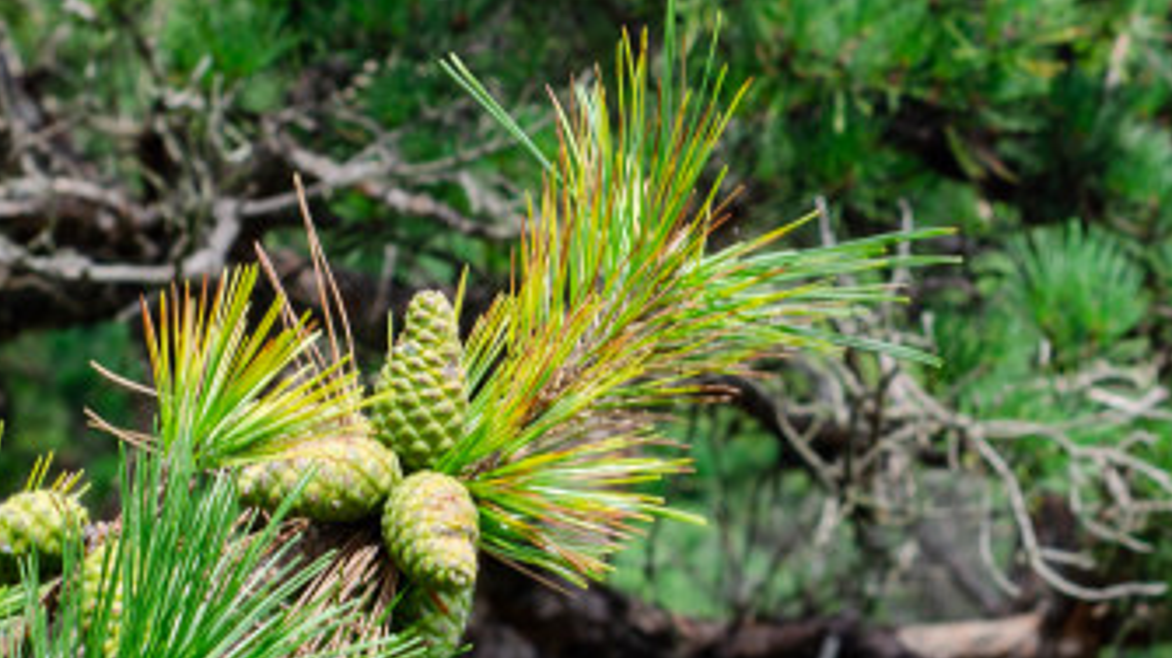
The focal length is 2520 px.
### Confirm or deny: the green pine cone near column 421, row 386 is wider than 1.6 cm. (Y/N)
Y

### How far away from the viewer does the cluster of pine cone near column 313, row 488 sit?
83.1 cm

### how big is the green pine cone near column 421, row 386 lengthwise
6.0 cm

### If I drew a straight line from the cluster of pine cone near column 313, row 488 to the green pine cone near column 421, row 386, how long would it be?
5.2 cm

